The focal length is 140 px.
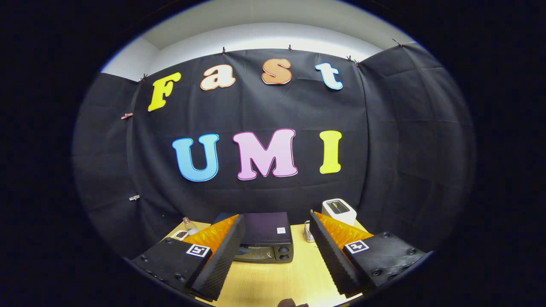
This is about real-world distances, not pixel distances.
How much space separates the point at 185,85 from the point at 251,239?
1.182 meters

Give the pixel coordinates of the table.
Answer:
(273, 277)

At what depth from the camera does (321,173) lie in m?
0.893

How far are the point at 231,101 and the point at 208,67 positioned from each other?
17.96 inches

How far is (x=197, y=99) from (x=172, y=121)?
0.261 meters

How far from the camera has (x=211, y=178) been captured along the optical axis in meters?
0.829

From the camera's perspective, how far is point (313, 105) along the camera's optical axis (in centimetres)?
86.4

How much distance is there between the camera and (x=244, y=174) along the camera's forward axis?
842 mm

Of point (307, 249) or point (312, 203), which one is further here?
point (312, 203)

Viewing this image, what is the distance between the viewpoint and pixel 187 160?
0.801m

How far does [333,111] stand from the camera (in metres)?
0.882

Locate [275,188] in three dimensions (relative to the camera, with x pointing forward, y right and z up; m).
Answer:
(0.871, -0.008, -0.216)

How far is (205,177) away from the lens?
0.824 m

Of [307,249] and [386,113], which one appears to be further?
[386,113]

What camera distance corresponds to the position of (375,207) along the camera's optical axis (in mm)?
873

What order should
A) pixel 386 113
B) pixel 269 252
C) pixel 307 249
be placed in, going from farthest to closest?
pixel 386 113
pixel 307 249
pixel 269 252

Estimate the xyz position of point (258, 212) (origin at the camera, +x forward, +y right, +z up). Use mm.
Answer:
(877, -124, -414)

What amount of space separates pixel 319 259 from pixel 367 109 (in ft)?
4.018
